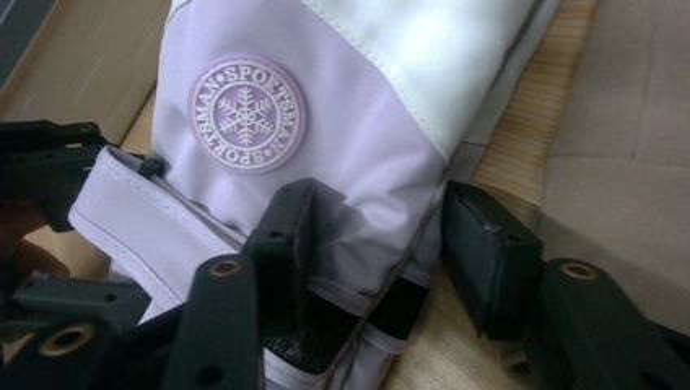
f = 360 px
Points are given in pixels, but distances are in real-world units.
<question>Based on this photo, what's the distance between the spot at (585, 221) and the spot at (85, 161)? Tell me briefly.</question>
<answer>Straight line: 18.8 cm.</answer>
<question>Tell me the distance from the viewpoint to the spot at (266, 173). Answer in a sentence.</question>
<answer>The camera is 10.3 cm from the spot at (266, 173).</answer>
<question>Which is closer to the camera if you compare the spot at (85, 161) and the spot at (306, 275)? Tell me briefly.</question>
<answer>The spot at (306, 275), by the look of it.</answer>
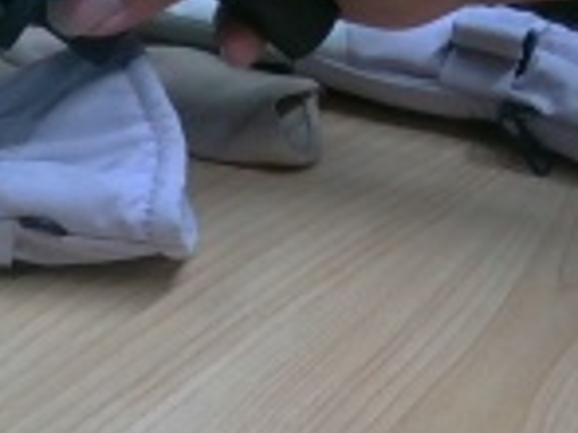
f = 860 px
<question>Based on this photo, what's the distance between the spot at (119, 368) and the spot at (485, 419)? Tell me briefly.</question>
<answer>Straight line: 8.6 cm.</answer>
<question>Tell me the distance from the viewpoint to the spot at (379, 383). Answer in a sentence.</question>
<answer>The camera is 20.8 cm from the spot at (379, 383).</answer>
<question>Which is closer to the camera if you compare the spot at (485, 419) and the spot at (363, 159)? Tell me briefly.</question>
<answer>The spot at (485, 419), by the look of it.</answer>
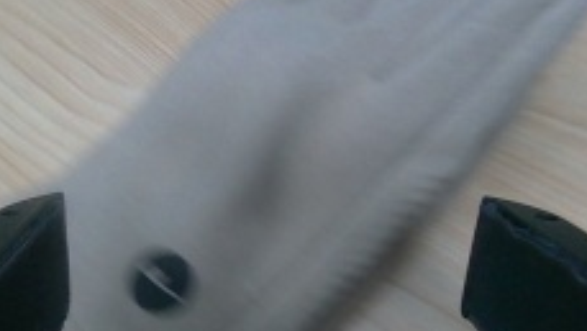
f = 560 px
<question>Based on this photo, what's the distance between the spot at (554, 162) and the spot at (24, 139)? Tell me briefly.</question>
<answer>Straight line: 17.4 cm.</answer>
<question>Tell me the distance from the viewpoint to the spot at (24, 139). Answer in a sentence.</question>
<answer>The camera is 18.4 cm from the spot at (24, 139).</answer>
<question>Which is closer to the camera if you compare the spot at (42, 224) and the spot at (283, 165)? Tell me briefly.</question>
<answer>The spot at (42, 224), by the look of it.</answer>
